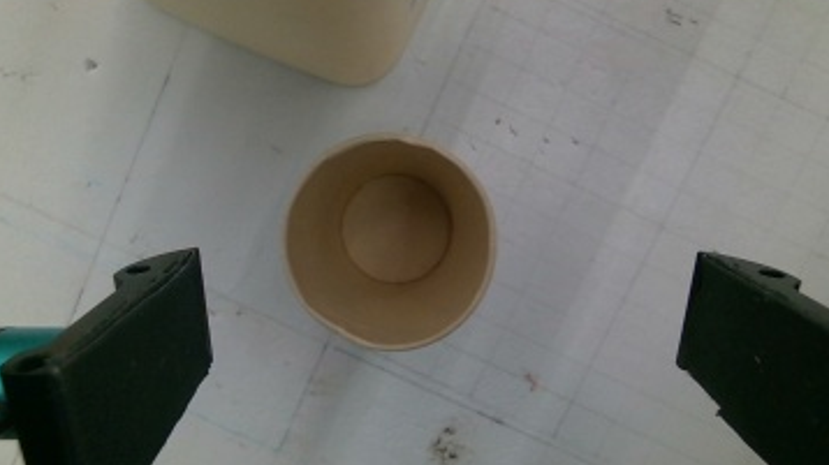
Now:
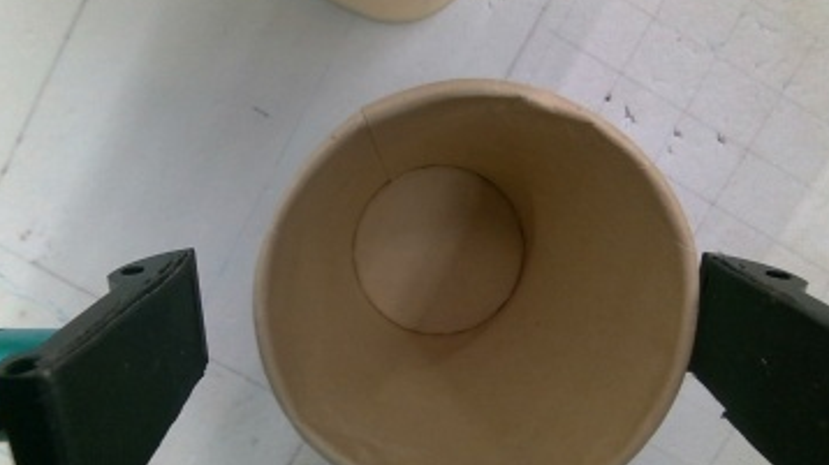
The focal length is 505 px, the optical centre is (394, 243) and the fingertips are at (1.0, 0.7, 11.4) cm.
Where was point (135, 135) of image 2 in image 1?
[198, 170]
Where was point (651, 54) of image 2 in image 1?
[523, 91]
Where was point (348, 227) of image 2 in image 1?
[336, 218]
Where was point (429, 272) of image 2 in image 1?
[391, 243]
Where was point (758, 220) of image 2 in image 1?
[605, 193]
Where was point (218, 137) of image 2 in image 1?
[250, 168]
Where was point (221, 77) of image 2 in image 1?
[248, 130]
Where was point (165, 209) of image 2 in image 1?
[218, 216]
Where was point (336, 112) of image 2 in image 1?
[322, 147]
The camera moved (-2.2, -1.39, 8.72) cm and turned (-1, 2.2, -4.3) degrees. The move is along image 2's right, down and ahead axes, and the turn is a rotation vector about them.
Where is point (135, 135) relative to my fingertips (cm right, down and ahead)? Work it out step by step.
In image 1: (198, 170)
Lens distortion: small
Without the rotation = (198, 170) rotated by (1, -2.2, 4.3) degrees = (181, 144)
Disparity in x = 181 - 135 = 46 px
Pixels from centre = 181 - 394 = -213 px
Depth = (focal length * move right - pixels from centre * move ahead) / disparity = (505 * (-2.2) - (-213) * 8.72) / 46 = (-1111 - (-1857.36)) / 46 = 746.36 / 46 = 16.2 cm
Right of the camera = (x - centre x) * depth / focal length = (135 - 394) * 16.2 / 505 = -8.3 cm
Down from the camera = (y - centre y) * depth / focal length = (135 - 243) * 16.2 / 505 = -3.5 cm
Offset = (right, down, depth) - fingertips = (-8.3, -3.5, 16.2) - (1.0, 0.7, 11.4) = (-9.3, -4.2, 4.8) cm
Between the fingers? no
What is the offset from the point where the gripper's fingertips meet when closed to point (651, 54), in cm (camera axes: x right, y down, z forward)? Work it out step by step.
In image 1: (523, 91)
Lens distortion: small
Without the rotation = (523, 91) rotated by (1, -2.2, 4.3) degrees = (514, 92)
Disparity in x = 514 - 651 = -137 px
Pixels from centre = 514 - 394 = 120 px
Depth = (focal length * move right - pixels from centre * move ahead) / disparity = (505 * (-2.2) - 120 * 8.72) / (-137) = (-1111 - 1046.4) / (-137) = -2157.4 / (-137) = 15.7 cm
Right of the camera = (x - centre x) * depth / focal length = (651 - 394) * 15.7 / 505 = 8.0 cm
Down from the camera = (y - centre y) * depth / focal length = (54 - 243) * 15.7 / 505 = -5.9 cm
Offset = (right, down, depth) - fingertips = (8.0, -5.9, 15.7) - (1.0, 0.7, 11.4) = (7.0, -6.6, 4.3) cm
Between the fingers? no
